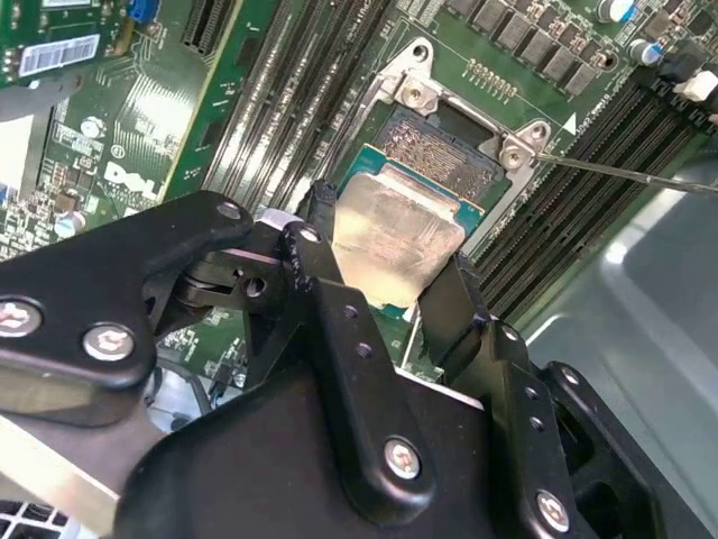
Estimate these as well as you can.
If you stretched a string from the surface at column 629, row 158 straight to the thin metal rod at column 628, row 175, how long would it be? A rough figure will do. Answer: Approx. 2 in
If you stretched a string from the cpu at column 393, row 229 straight to the surface at column 711, row 318, how long would it be? A rough figure will do. Answer: Approx. 5 in
If you stretched a string from the surface at column 662, row 304 straight to the surface at column 240, row 435, how long would it be? A rough figure will do. Answer: Approx. 7 in
